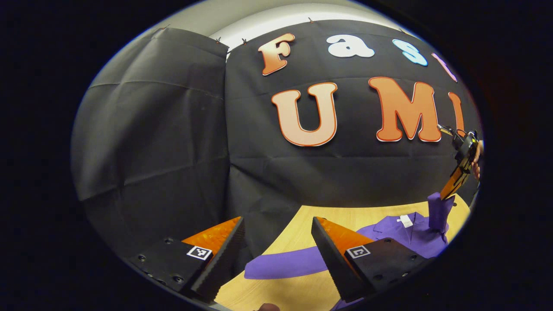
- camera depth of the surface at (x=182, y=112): 20.1 inches
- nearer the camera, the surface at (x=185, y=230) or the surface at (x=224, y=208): the surface at (x=185, y=230)
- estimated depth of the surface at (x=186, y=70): 18.8 inches
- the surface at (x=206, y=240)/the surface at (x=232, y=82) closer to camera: the surface at (x=206, y=240)
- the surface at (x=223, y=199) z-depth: 30.0 inches
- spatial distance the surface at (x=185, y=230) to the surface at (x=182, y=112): 24.5 inches
